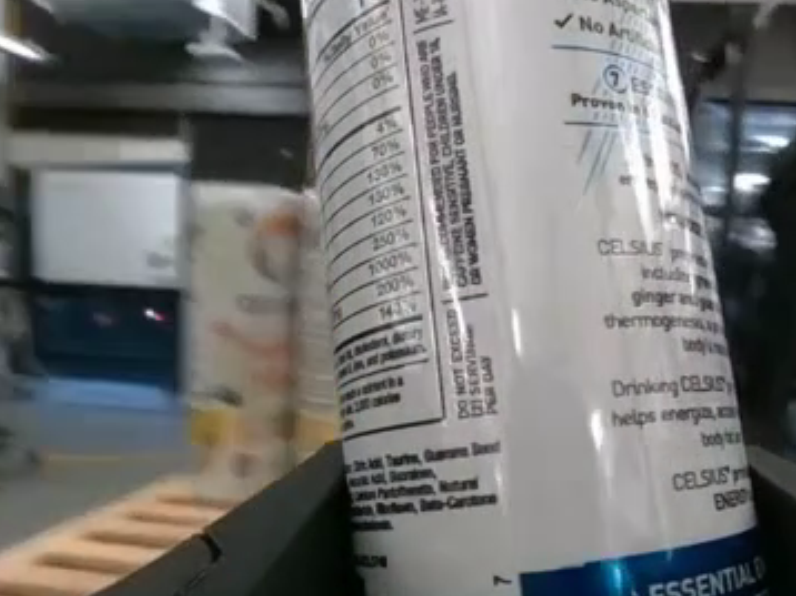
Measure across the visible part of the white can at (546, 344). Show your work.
Actual size ~ 4.8 cm
Edges: (337, 369), (721, 325)
Size in the image = sqrt((721 - 337)**2 + (369 - 325)**2) = 387 px
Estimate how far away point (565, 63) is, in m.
0.08
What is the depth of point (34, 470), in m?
3.36
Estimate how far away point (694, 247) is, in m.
0.09
